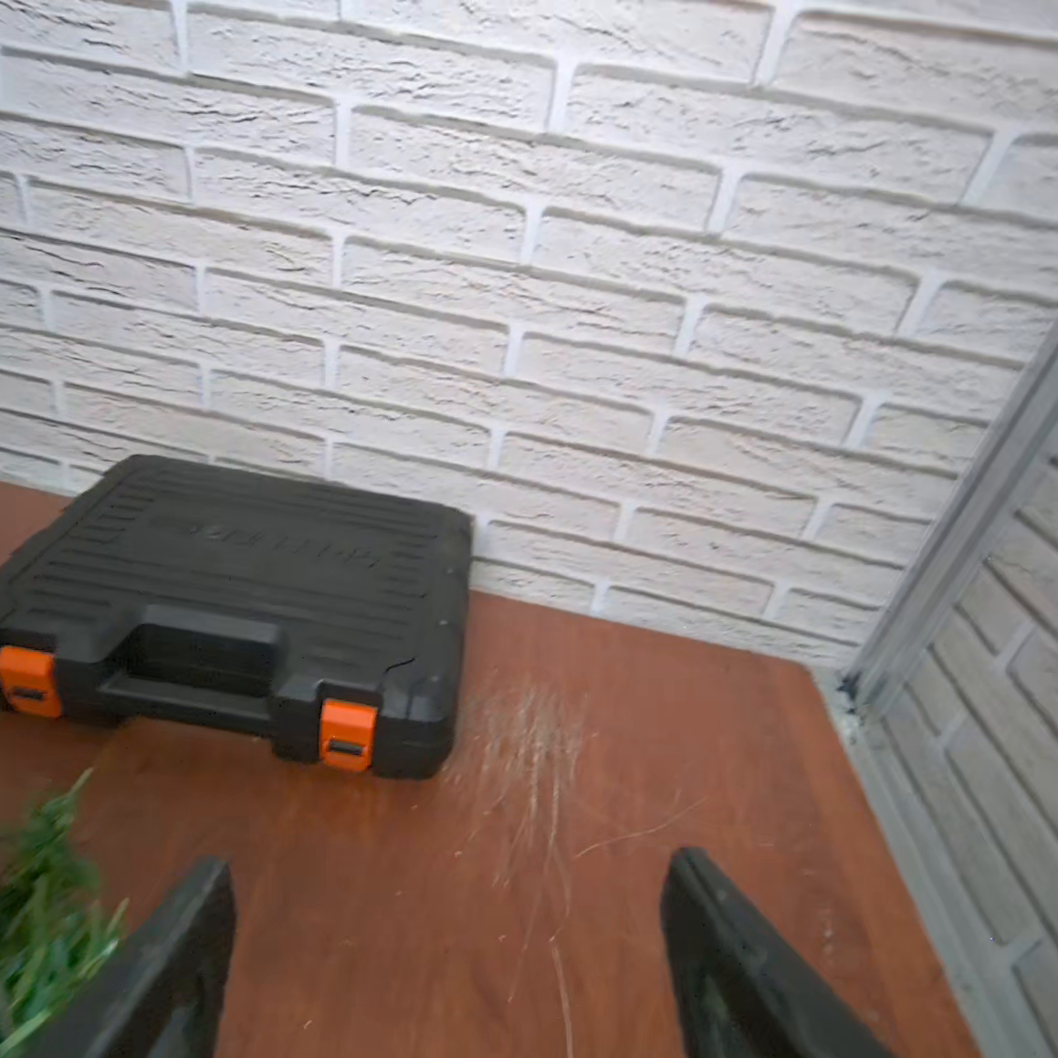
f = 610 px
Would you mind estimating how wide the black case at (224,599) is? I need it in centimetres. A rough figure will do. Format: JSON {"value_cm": 35}
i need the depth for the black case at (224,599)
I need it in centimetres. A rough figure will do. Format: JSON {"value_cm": 47}
